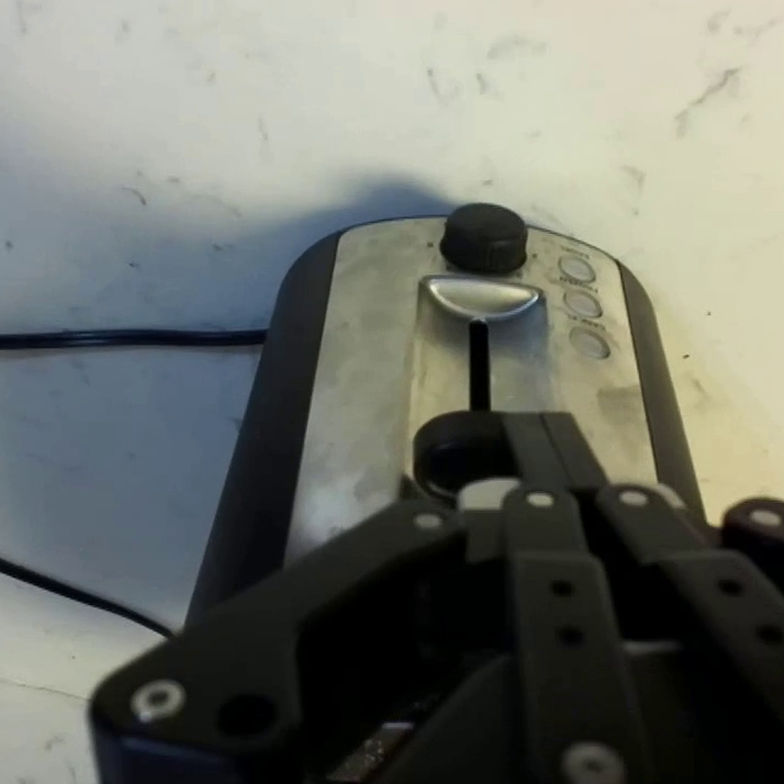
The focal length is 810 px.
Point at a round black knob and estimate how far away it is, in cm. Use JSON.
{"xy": [485, 228], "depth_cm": 25.9}
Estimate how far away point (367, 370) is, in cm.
22.8
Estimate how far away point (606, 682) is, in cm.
7.9
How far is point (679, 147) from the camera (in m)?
0.28
